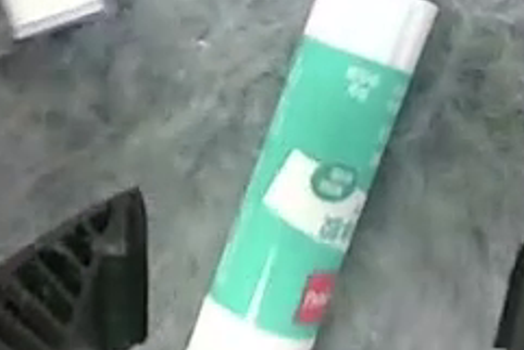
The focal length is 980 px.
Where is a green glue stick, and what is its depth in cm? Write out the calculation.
Pixel: (312, 170)
Endpoints: (244, 197), (350, 237)
Apparent size = sqrt((350 - 244)**2 + (237 - 197)**2) = 113 px
True size ~ 2.0 cm
Depth = focal length * true size / apparent size = 980 * 2.0 / 113 = 17.3 cm
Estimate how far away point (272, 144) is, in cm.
17.8
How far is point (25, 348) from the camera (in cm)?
10.3
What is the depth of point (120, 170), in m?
0.186
